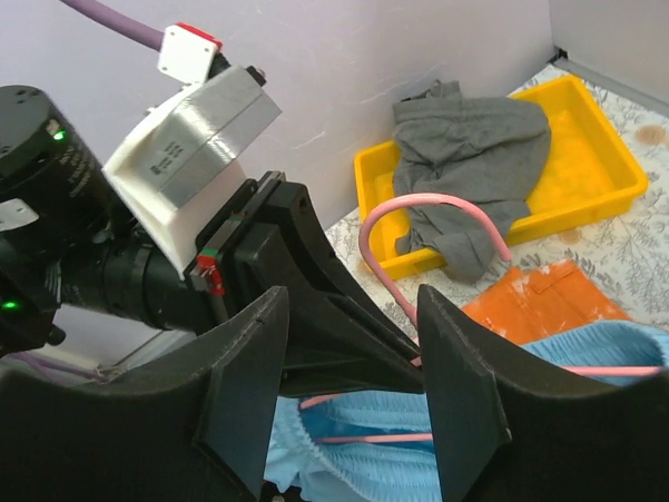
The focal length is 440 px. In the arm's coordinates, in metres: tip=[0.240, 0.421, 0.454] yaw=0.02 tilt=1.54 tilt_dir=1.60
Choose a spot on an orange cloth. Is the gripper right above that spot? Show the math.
Orange cloth: at (550, 301)
Where the gripper would land: (514, 485)
Error right in the image ≈ 0.086 m
Error up in the image ≈ 0.185 m
Image right, in the arm's axes = (cos(yaw), sin(yaw)) = (cos(0.02), sin(0.02)) = (1.000, 0.020)
Image up, in the arm's axes = (-sin(yaw), cos(yaw)) = (-0.020, 1.000)
Move = error right * image right + error up * image up = 0.086 * (1.000, 0.020) + 0.185 * (-0.020, 1.000) = (0.082, 0.187) m
Goal = tip + move = (0.240, 0.421) + (0.082, 0.187) = (0.322, 0.608) m
Distance to move = sqrt(0.082^2 + 0.187^2) = 0.204 m
Lined up (within 0.02 m)? 0.204 >= 0.02, so no
